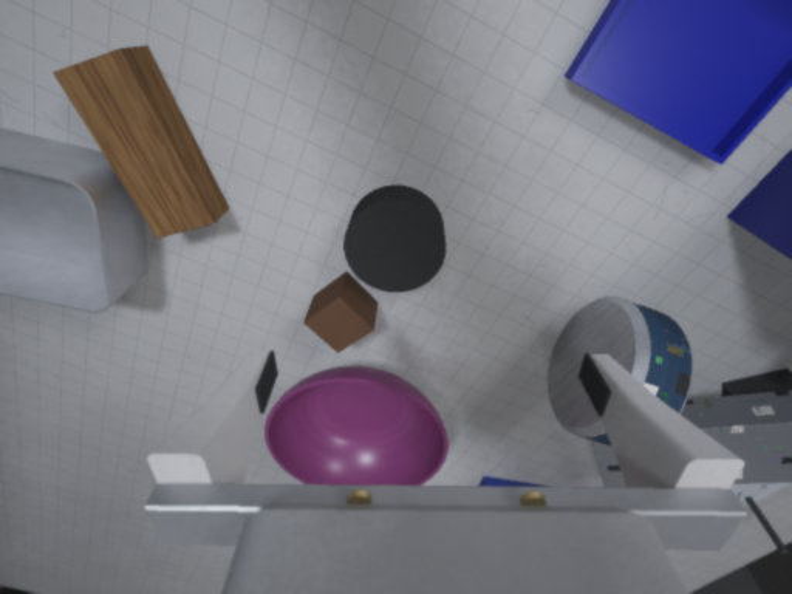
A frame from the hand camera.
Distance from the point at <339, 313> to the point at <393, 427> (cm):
13.9
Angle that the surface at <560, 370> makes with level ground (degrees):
90
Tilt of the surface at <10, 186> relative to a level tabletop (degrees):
0
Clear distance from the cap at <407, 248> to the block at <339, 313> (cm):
1.4
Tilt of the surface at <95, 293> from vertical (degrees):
0
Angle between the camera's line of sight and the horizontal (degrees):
56
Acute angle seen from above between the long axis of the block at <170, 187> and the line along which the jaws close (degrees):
74
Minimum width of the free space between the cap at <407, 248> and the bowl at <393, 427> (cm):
5.9
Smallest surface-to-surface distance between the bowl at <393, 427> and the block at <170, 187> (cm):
11.3
